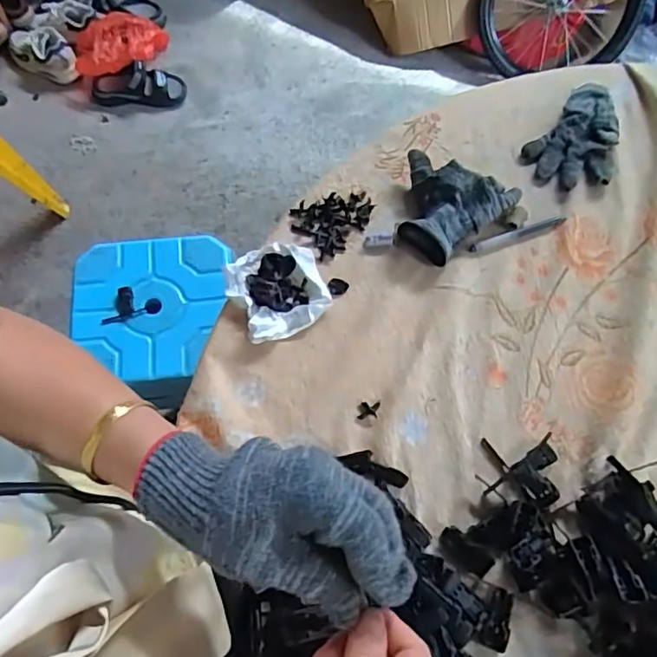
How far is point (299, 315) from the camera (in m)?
0.580
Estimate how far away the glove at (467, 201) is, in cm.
62.4
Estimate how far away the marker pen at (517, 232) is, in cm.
63.6
